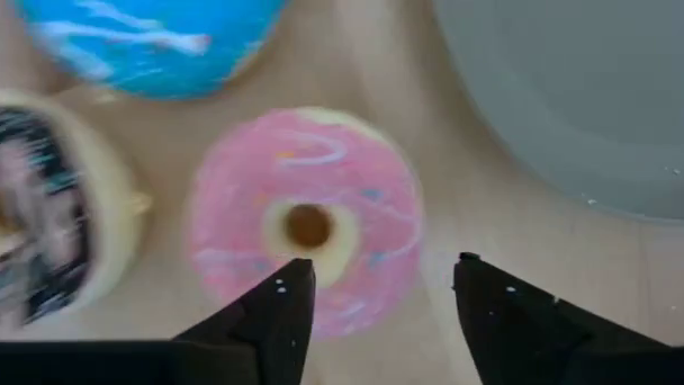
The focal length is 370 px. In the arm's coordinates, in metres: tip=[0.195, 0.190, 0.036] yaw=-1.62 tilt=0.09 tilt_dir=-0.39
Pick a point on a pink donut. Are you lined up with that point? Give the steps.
Pink donut: at (308, 230)
Where the gripper would land: (371, 219)
Gap right in the image ≈ -0.025 m
Gap up in the image ≈ -0.003 m
Image right, in the arm's axes = (cos(yaw), sin(yaw)) = (cos(-1.62), sin(-1.62)) = (-0.049, -0.999)
Image up, in the arm's axes = (-sin(yaw), cos(yaw)) = (0.999, -0.049)
Move = gap right × image right + gap up × image up = -0.025 × (-0.049, -0.999) + (-0.003) × (0.999, -0.049) = (-0.002, 0.025) m
Goal = tip + move = (0.195, 0.190) + (-0.002, 0.025) = (0.193, 0.215) m
Length of the move = √((-0.002)² + 0.025²) = 0.025 m
Lined up (within 0.02 m)? 0.025 ≥ 0.02, so no
